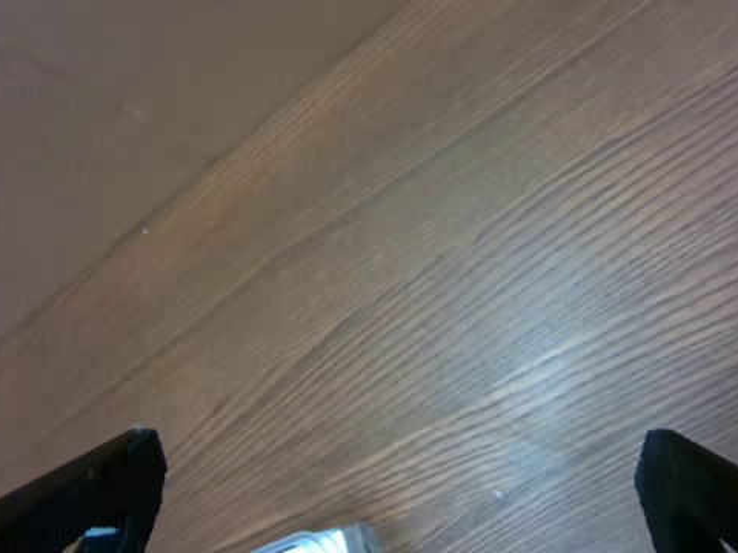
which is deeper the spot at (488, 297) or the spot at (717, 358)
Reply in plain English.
Ranking the spot at (488, 297) and the spot at (717, 358) by depth, the farther comes out as the spot at (488, 297).
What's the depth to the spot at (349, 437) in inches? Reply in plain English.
The camera sees the spot at (349, 437) at a depth of 17.3 inches.
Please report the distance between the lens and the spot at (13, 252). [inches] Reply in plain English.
From the viewpoint of this photo, the spot at (13, 252) is 22.3 inches away.
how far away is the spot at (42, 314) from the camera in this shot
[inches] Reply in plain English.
The spot at (42, 314) lies at roughly 26.2 inches from the camera.
